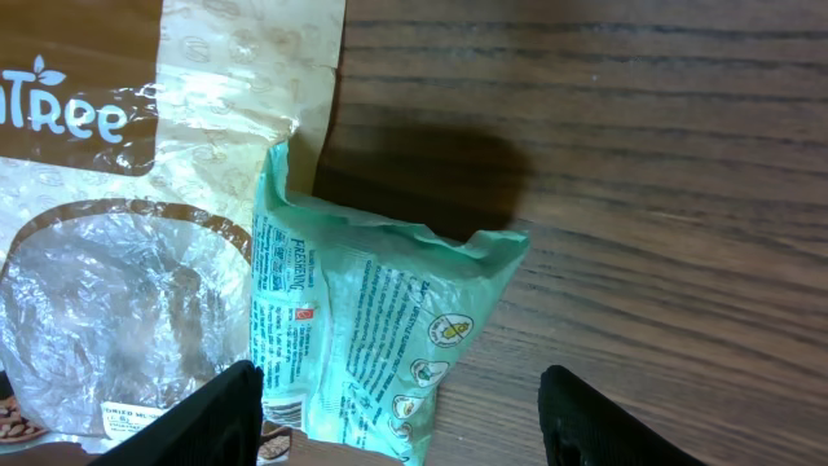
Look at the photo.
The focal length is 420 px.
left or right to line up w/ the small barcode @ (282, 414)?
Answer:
The small barcode @ (282, 414)? left.
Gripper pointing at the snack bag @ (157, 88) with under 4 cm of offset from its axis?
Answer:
No.
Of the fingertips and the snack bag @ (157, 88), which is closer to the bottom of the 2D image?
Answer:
The fingertips are nearer the bottom of the 2D image than the snack bag @ (157, 88).
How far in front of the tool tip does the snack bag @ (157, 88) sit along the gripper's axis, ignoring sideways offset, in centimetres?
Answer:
I'd say 4.3 cm.
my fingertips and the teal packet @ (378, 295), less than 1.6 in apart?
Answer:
Yes.
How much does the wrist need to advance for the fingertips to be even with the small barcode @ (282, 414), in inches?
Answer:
1.0 in along the approach axis.
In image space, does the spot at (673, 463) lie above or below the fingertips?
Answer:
The spot at (673, 463) appears below the fingertips in the camera image.
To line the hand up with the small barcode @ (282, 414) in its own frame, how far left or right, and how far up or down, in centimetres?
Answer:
You'd move 4.1 cm to the left and 3.9 cm down.
